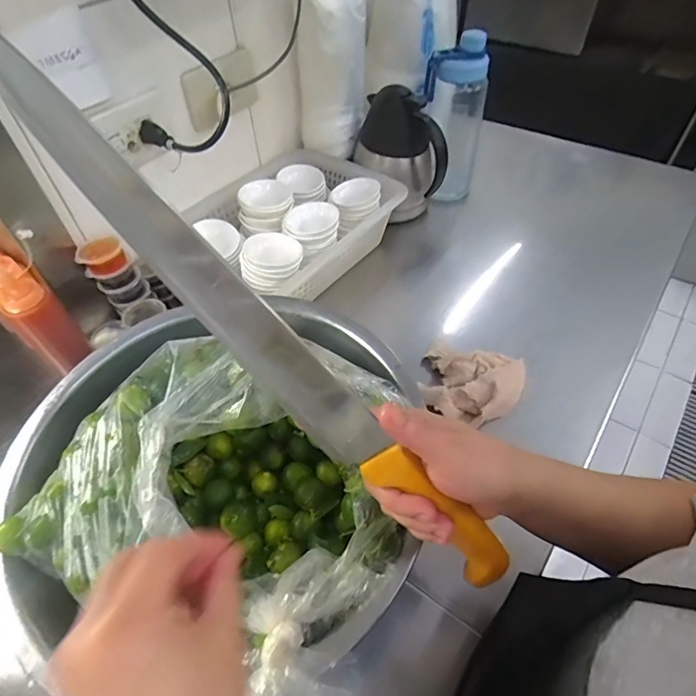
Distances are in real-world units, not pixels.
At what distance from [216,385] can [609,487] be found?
0.28 m

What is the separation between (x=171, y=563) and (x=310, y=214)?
510 millimetres

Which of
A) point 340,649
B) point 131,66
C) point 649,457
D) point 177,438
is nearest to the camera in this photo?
point 340,649

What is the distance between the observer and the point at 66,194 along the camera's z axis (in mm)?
517

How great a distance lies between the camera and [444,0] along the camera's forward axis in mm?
704

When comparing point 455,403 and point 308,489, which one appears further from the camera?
point 455,403

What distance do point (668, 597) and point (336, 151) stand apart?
2.339ft

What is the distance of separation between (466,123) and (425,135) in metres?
0.15

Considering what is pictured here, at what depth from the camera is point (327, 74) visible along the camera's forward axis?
0.67 m

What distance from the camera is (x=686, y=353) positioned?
5.407 feet

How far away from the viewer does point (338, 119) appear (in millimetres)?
719

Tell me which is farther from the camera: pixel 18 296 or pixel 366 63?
pixel 366 63

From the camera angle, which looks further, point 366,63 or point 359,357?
point 366,63

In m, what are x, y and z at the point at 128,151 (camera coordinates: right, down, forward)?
(-0.261, -0.233, 0.547)

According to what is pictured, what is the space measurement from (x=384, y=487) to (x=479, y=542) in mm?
74

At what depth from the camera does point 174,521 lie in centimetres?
29.4

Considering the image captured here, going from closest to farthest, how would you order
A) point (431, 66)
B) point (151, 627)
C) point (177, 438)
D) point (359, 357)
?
point (151, 627), point (177, 438), point (359, 357), point (431, 66)

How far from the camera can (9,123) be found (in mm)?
444

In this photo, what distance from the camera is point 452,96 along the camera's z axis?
28.27 inches

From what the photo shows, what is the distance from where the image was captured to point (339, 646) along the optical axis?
0.955ft

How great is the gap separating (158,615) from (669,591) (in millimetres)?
227

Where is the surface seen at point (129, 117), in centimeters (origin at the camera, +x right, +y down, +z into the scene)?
(-26.0, -27.4, 54.8)

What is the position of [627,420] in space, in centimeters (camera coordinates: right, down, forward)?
(87.7, 22.6, 145.1)
